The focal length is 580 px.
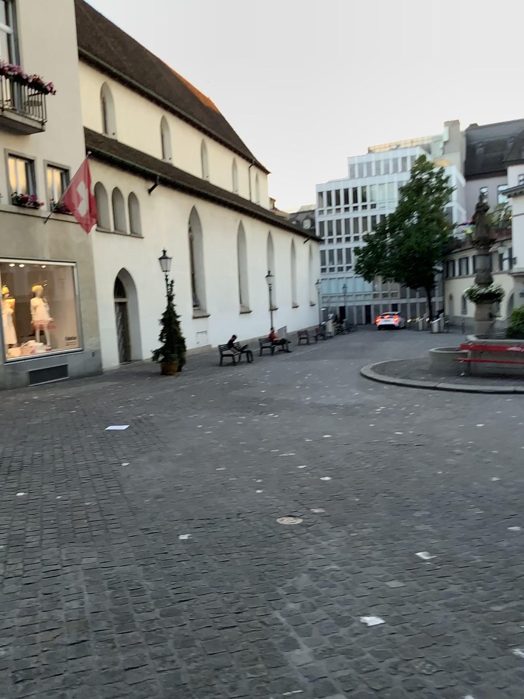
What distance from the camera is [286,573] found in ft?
10.7

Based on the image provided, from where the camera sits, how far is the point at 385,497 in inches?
187

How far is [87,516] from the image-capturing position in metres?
4.41

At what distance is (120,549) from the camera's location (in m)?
3.72

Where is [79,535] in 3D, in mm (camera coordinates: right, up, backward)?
(-1256, -1336, -4008)

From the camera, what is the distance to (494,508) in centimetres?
445

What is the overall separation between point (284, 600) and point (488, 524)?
1.89 meters

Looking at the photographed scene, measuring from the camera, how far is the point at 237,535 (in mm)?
3912

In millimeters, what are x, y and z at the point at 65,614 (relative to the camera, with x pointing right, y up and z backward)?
(-963, -1344, -2859)

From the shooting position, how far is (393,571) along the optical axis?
3305 mm

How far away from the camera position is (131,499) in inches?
188

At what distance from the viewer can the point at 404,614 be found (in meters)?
2.79

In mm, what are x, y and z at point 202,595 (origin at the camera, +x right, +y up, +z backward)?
(-307, -1323, -3027)

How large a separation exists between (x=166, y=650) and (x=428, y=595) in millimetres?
1359
